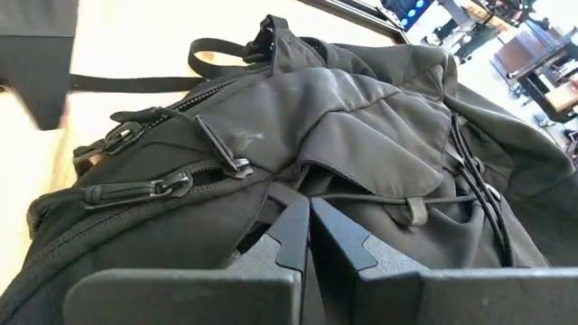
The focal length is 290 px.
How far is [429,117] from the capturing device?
24.7 cm

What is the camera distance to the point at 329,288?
3.10 inches

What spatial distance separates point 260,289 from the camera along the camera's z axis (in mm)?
34

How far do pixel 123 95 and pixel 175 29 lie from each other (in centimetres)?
13.1

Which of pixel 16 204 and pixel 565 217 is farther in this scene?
pixel 565 217

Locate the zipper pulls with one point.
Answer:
(135, 191)

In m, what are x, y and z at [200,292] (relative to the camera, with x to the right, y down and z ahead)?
(-0.010, 0.015, 0.034)

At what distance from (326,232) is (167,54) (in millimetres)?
318

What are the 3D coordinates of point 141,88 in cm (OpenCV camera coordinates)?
(-14.2, -7.2, 28.2)

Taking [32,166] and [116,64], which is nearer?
[32,166]

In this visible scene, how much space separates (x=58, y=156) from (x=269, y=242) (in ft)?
0.733

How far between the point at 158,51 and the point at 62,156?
0.161 m

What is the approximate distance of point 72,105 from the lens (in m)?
0.244

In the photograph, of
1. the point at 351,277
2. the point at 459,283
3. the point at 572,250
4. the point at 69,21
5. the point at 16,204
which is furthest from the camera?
the point at 572,250

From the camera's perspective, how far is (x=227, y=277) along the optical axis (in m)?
0.034

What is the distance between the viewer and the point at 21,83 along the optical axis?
12.4 cm

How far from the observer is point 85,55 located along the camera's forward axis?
0.276m

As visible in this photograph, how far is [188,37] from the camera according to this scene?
1.171 ft
